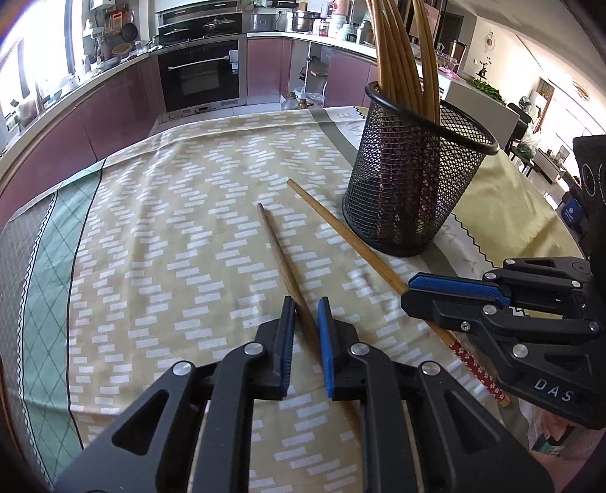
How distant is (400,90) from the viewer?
0.12m

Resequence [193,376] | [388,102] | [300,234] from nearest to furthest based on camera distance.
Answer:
1. [193,376]
2. [388,102]
3. [300,234]

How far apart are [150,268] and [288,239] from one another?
98 mm

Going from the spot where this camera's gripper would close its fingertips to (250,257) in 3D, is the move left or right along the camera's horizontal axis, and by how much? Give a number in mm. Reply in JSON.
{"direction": "left", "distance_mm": 35}

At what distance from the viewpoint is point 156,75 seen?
1335 mm

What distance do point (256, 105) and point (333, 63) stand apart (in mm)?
1267

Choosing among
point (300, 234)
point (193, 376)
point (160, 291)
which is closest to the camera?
point (193, 376)

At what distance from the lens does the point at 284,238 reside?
0.517 feet

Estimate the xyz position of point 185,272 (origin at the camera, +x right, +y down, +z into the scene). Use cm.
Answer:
(-7.6, 1.7, 13.4)

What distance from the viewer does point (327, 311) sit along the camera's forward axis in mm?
107

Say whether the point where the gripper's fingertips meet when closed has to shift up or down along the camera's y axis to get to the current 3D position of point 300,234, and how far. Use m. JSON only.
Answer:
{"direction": "up", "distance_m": 0.042}

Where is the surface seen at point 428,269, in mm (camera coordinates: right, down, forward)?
(90, 17, 153)

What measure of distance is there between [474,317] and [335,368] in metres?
0.07

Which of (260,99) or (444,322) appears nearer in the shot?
(444,322)

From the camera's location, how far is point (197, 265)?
13.8cm

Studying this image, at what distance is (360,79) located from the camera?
83.6 cm

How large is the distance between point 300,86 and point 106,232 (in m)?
1.88

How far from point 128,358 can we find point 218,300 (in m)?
0.07

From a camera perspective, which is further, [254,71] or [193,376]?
[254,71]

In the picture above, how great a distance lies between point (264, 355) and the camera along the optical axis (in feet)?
0.25

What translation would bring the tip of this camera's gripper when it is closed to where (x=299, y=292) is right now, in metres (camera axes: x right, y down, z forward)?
(-0.003, -0.007, 0.004)

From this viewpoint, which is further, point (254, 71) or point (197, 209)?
point (254, 71)

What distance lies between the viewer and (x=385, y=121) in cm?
10.4

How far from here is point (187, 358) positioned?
10.4 cm

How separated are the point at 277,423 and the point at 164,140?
0.28m

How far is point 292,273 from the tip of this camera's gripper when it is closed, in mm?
22

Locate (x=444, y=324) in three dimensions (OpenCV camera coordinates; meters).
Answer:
(0.067, 0.038, 0.093)
